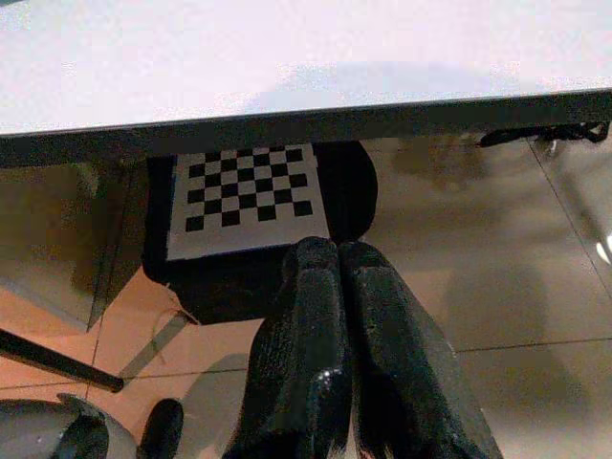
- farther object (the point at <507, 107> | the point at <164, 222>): the point at <164, 222>
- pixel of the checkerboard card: <248, 196>
